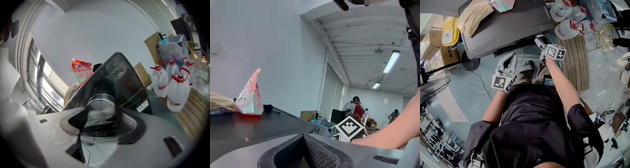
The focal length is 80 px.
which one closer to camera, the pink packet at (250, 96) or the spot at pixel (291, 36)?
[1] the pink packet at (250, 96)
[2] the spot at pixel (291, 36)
[1]
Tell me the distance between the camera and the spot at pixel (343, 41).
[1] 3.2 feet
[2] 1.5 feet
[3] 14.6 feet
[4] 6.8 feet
[4]
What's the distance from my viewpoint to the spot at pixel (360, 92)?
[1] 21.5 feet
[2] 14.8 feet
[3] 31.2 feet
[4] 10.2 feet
[2]
